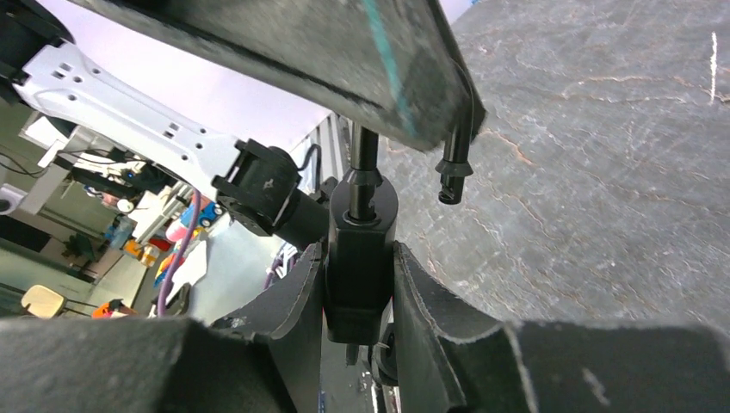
1. What is the depth value of the point at (569,231), in cm? Reply in plain English.
About 26.2 cm.
2. The point at (417,52) and the point at (424,175): which one is nearer to the camera? Reply in plain English.
The point at (417,52) is closer to the camera.
3. So is the point at (490,126) further from the camera than 20 cm, would you say? (yes/no)
Yes
4. The point at (260,190) is how far from the camera, in cm? Reply in plain English.
39.0 cm.
5. Range to the point at (615,21), in cm? Reply in plain English.
About 34.0 cm.
6. Camera distance of the point at (661,129), in cm? Reply in plain English.
Looks like 25.6 cm.
